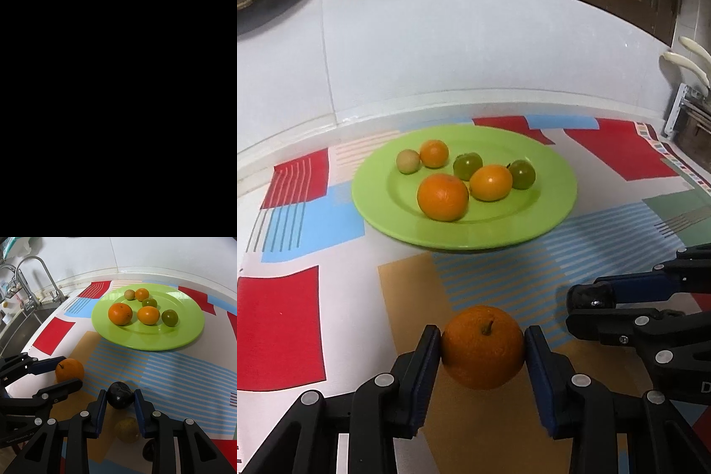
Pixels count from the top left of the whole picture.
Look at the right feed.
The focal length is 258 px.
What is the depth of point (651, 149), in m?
0.386
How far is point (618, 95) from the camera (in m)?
0.385
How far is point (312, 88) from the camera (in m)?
0.214
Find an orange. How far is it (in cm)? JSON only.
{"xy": [481, 345], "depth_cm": 10.2}
